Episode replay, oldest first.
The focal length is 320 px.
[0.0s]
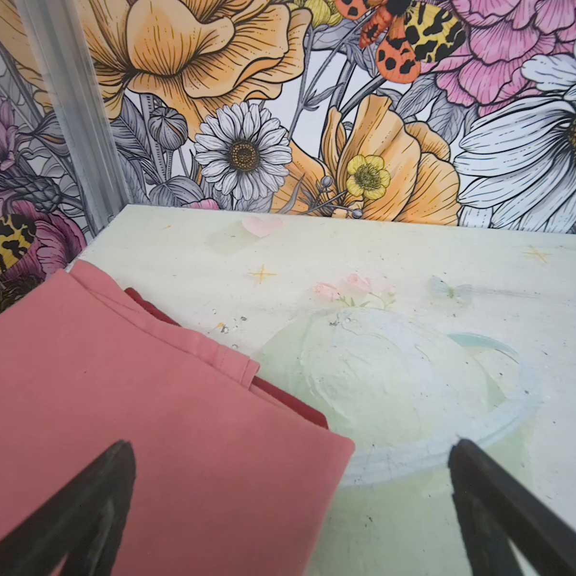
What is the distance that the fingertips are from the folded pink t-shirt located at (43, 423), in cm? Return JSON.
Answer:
{"value_cm": 14.0}
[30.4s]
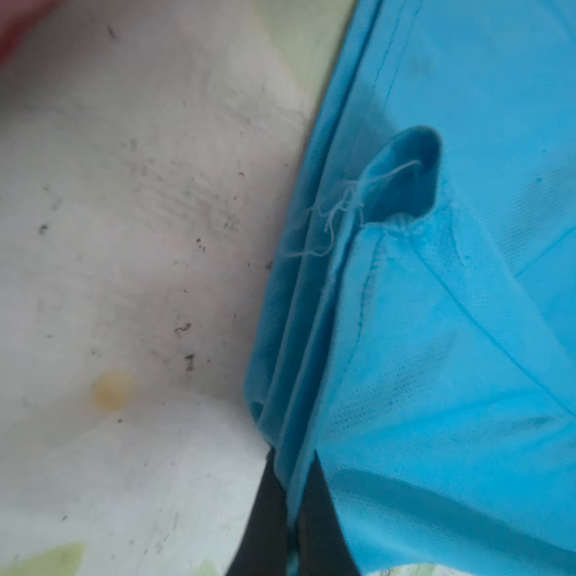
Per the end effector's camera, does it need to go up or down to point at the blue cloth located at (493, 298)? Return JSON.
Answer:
{"value": "up"}
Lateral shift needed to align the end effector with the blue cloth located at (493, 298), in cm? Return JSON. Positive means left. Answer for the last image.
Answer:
{"left_cm": -8.7}
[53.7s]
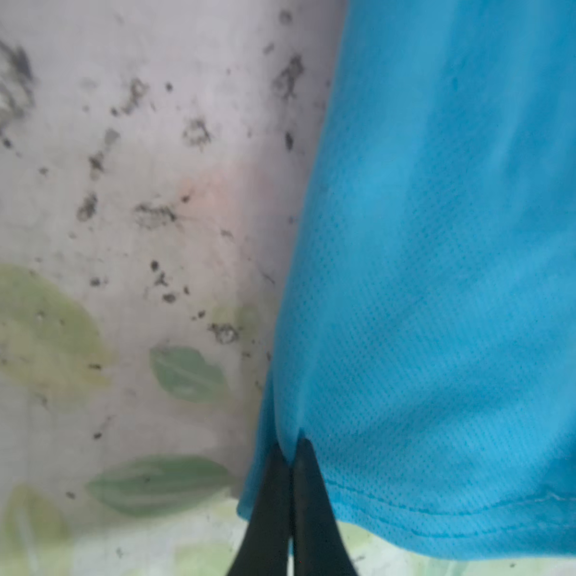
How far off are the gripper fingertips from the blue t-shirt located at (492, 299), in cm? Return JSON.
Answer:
{"value_cm": 7.2}
